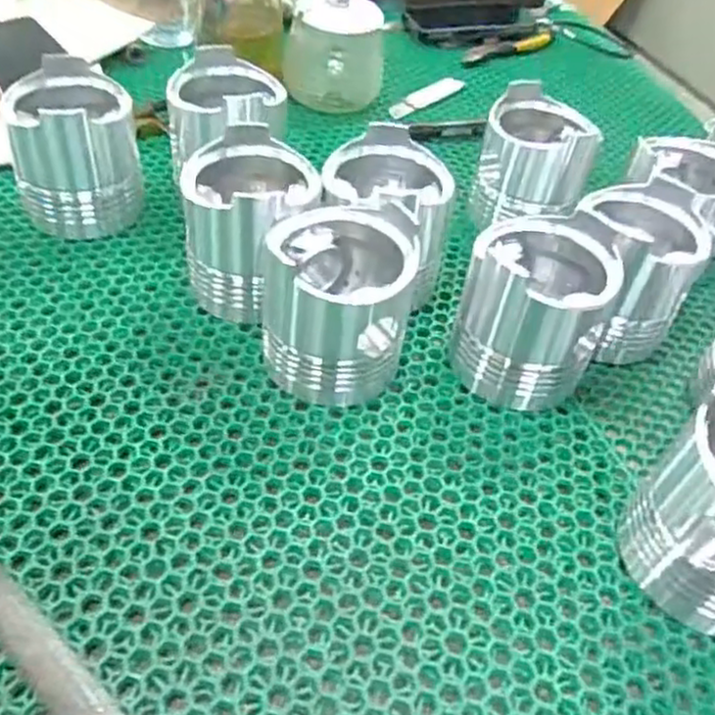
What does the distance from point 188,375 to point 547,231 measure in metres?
0.228

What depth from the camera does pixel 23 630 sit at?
0.309 metres

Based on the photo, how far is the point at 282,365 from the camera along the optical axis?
43.5cm

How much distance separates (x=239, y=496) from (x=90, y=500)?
7.5 centimetres

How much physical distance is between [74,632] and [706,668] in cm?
28.8

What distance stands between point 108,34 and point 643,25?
82.54 inches

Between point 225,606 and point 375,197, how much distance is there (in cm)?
25.3

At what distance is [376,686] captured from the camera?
313 millimetres

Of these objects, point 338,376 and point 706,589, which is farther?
point 338,376

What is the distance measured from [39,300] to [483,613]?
12.95 inches

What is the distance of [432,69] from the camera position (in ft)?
2.509

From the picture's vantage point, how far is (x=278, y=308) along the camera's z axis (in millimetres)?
403

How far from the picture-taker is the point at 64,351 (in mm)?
434

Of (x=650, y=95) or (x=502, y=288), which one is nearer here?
(x=502, y=288)

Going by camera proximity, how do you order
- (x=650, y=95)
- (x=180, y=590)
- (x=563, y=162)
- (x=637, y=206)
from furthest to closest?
(x=650, y=95), (x=563, y=162), (x=637, y=206), (x=180, y=590)

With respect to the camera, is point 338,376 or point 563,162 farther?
point 563,162

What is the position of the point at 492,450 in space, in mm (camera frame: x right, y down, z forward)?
(77, 53, 411)

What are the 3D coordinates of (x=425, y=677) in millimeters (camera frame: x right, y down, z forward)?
(30, 141, 318)

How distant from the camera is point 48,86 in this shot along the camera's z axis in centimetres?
48.9

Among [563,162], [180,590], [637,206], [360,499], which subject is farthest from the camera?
[563,162]

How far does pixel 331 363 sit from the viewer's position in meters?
0.429

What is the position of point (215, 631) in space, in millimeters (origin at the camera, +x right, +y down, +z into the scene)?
(-64, 123, 323)

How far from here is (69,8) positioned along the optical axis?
68.6 centimetres
